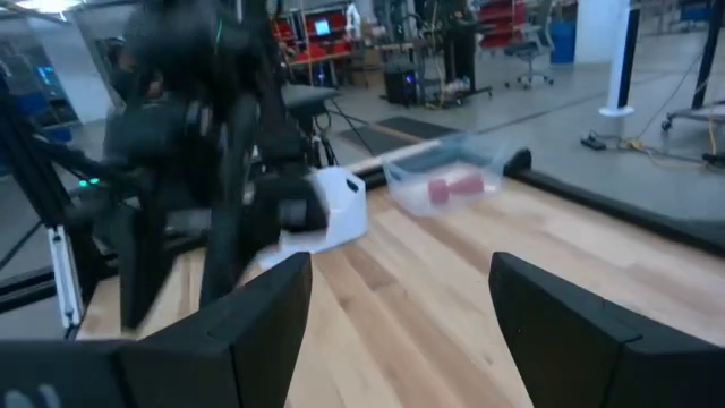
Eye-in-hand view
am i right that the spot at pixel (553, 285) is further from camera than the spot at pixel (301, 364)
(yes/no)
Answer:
No.
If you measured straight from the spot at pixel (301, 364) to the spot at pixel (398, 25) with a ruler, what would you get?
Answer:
501.7 centimetres.
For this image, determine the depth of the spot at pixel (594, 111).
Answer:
375.0 centimetres.
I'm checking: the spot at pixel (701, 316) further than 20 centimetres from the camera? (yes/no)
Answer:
Yes.
